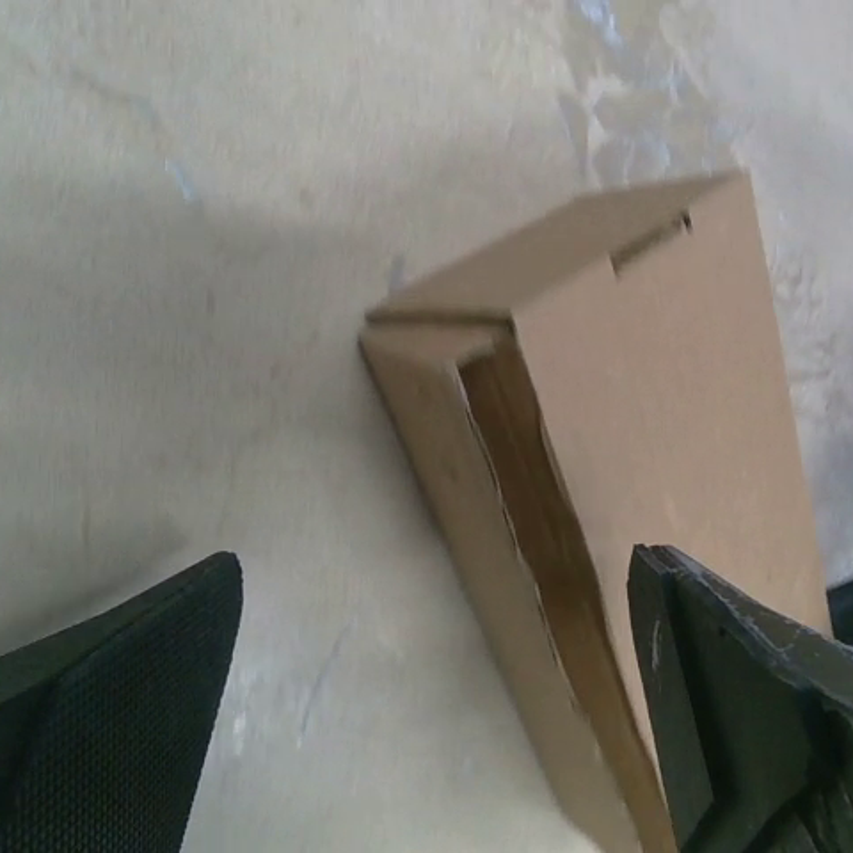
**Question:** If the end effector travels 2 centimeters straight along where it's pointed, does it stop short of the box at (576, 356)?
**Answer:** yes

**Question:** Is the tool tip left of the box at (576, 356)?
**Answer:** yes

